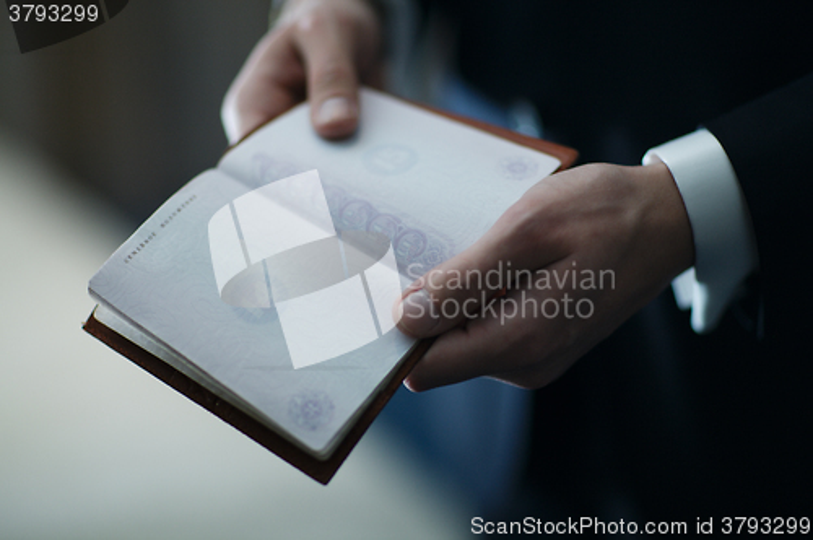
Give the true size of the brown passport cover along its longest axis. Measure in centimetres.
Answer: 17.8 centimeters
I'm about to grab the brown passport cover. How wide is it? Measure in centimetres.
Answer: 11.6 centimeters
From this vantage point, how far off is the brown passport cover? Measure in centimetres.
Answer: 23.2 centimeters
